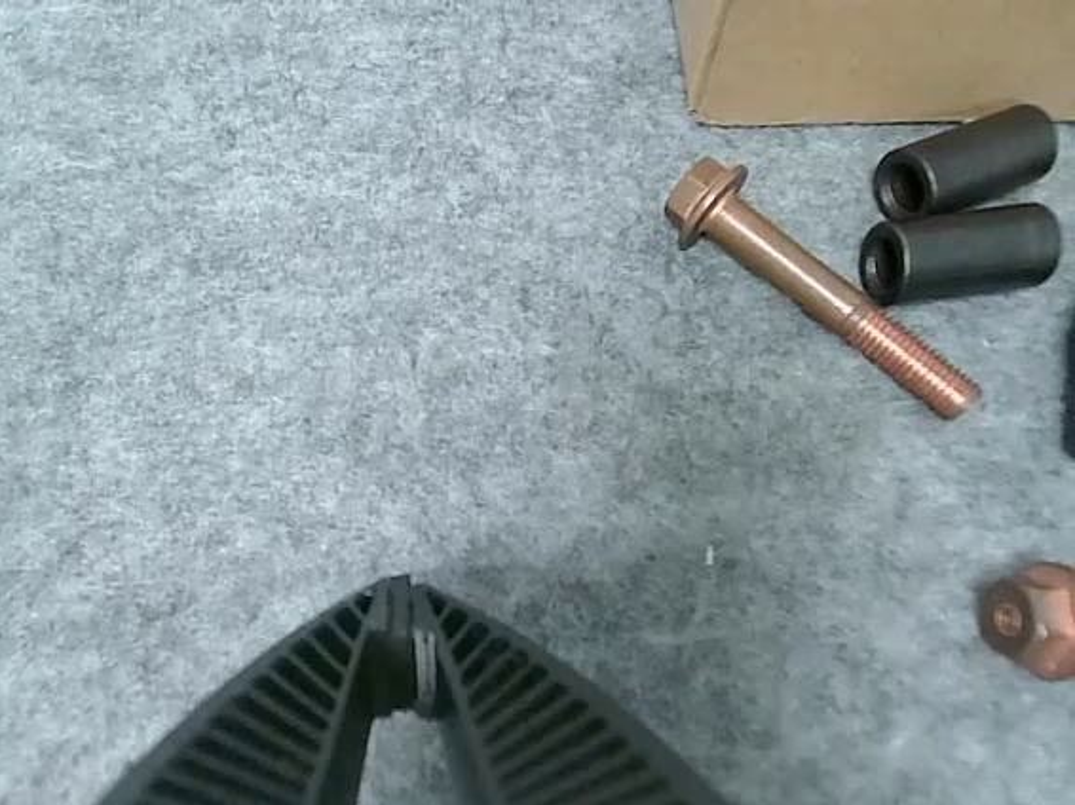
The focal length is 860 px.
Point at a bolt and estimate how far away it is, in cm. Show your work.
Position in the image: (819, 289)
Edges: (683, 179), (919, 399)
Size in the image = √((919 - 683)² + (399 - 179)²) = 323 px
Real size ≈ 6.7 cm
Depth = focal length × real size / size in the image = 860 × 6.7 / 323 = 17.8 cm
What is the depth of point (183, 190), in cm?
20.1
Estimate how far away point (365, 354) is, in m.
0.183
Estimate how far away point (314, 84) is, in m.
0.215
